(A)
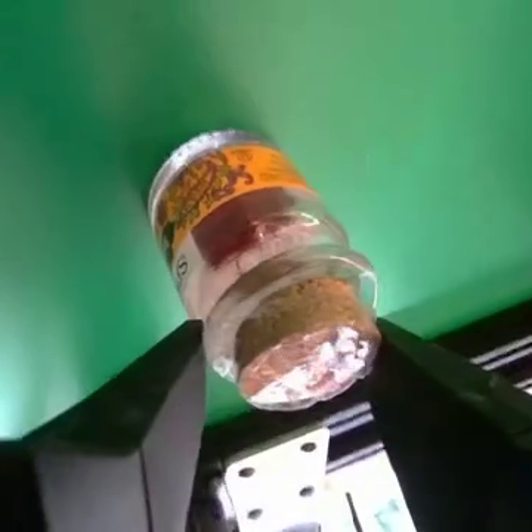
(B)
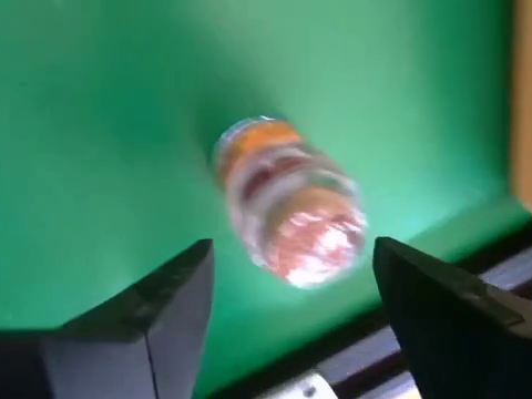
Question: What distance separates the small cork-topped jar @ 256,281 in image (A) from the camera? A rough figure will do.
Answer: 4 inches

